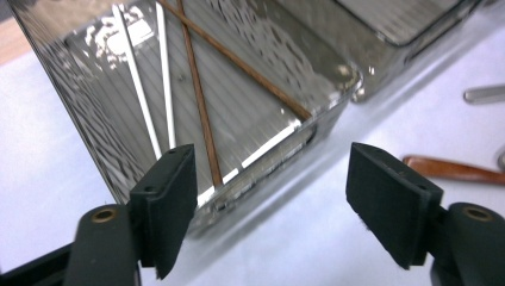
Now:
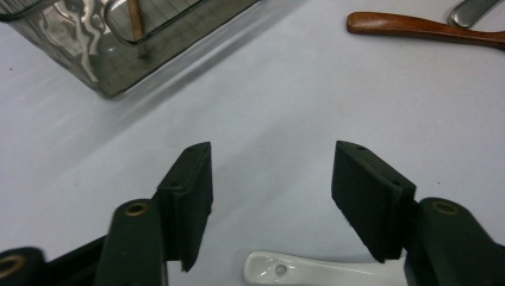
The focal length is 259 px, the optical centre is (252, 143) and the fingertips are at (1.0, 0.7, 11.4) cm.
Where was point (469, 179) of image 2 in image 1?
out of view
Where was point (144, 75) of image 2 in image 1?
[220, 216]
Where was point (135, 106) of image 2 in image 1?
[214, 245]
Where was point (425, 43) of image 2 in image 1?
[479, 186]
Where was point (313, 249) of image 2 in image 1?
out of view
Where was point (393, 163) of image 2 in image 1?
out of view
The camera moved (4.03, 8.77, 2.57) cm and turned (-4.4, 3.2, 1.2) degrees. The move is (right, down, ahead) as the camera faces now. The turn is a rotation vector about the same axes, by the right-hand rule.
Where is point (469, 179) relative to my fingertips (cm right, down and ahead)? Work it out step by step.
Match in image 1: out of view, so can't triangulate
Estimated depth ≈ 15.9 cm
Right of the camera ≈ 13.5 cm
Down from the camera ≈ 2.2 cm
From the fingertips = (right, down, depth) − fingertips = (13.5, 2.2, 15.9) − (1.0, 0.7, 11.4) = (12.5, 1.5, 4.5) cm
Is that point where the fingertips would close? no
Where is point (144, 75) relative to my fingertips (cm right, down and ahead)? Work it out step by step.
Match in image 1: (220, 216)
Lens distortion: small
Without the rotation = (220, 216) rotated by (4.4, -3.2, -1.2) degrees = (207, 196)
Shift in y = 196 − 75 = 121 px
Pixels from centre = 196 − 143 = 53 px
Depth = (focal length × move down − pixels from centre × move ahead) / shift = (259 × 8.77 − 53 × 2.57) / 121 = (2271.43 − 136.21) / 121 = 2135.22 / 121 = 17.6 cm
Right of the camera = (x − centre x) × depth / focal length = (144 − 252) × 17.6 / 259 = -7.3 cm
Down from the camera = (y − centre y) × depth / focal length = (75 − 143) × 17.6 / 259 = -4.6 cm
From the fingertips = (right, down, depth) − fingertips = (-7.3, -4.6, 17.6) − (1.0, 0.7, 11.4) = (-8.3, -5.3, 6.2) cm
Is that point where the fingertips would close? no
